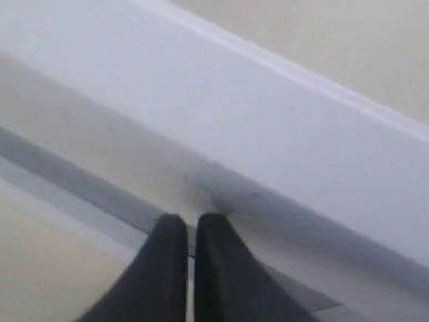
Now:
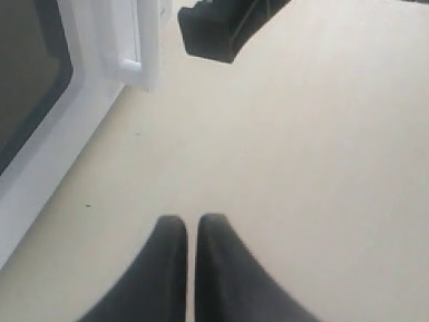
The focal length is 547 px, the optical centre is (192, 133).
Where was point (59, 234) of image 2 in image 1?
out of view
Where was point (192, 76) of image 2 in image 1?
out of view
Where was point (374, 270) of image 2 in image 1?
[404, 42]
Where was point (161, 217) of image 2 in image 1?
moved
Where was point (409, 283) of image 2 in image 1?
out of view
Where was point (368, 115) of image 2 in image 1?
out of view
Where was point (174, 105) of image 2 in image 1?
out of view
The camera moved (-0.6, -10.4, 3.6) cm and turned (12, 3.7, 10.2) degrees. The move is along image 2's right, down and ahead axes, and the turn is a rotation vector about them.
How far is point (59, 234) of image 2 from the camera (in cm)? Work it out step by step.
Same point in image 1: out of view, so can't triangulate
Depth ≈ 40.8 cm
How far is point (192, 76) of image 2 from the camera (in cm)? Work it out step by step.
Same point in image 1: out of view, so can't triangulate
Depth ≈ 49.7 cm
